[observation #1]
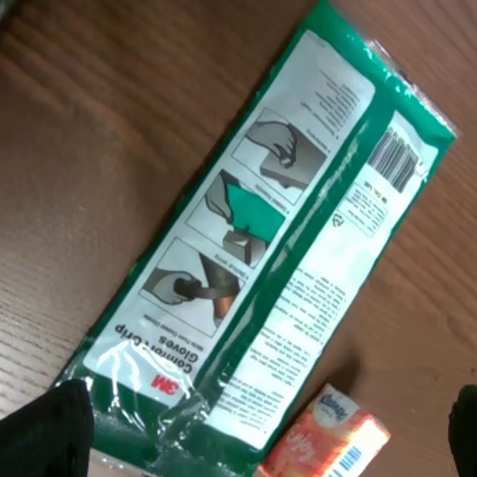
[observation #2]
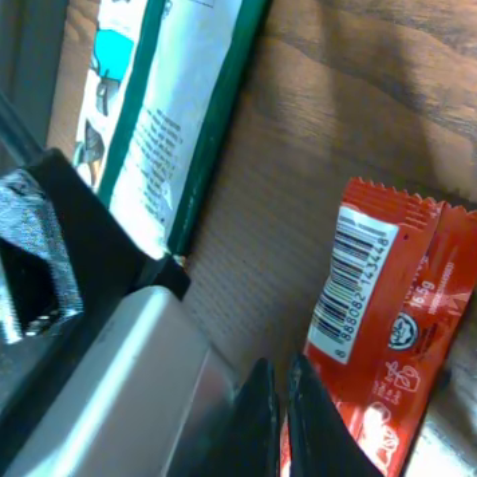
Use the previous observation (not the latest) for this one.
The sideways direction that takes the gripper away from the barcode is left.
